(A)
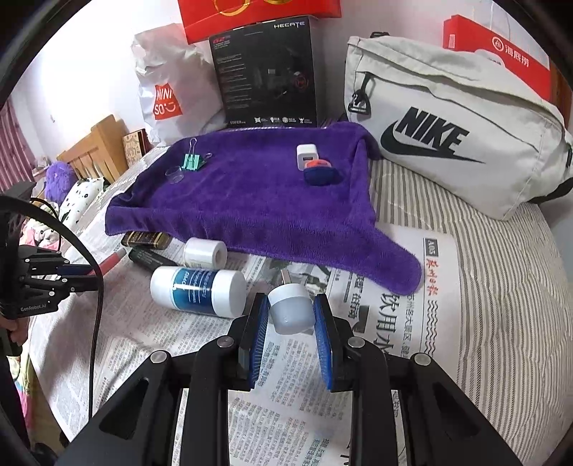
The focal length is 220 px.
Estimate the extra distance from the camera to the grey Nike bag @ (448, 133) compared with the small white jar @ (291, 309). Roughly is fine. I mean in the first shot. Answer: 0.08 m.
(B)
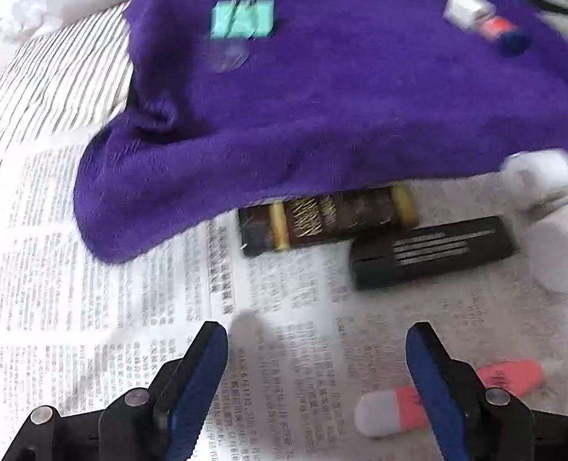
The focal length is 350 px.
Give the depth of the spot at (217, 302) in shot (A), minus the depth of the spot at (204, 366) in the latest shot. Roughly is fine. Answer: 0.05 m.
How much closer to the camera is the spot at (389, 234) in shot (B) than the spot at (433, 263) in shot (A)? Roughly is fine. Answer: 0.02 m.
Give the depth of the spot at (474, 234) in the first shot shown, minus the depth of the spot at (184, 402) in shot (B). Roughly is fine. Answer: 0.11 m.
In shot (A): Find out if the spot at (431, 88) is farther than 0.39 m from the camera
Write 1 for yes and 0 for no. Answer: 0
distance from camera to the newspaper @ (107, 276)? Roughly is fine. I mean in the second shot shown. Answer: 0.14 m.
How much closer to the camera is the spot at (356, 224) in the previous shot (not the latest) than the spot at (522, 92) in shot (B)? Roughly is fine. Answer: 0.03 m.
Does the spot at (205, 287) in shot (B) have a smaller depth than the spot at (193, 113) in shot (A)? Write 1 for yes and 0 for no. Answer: 1
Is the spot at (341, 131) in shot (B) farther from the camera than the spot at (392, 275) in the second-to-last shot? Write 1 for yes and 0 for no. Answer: 0
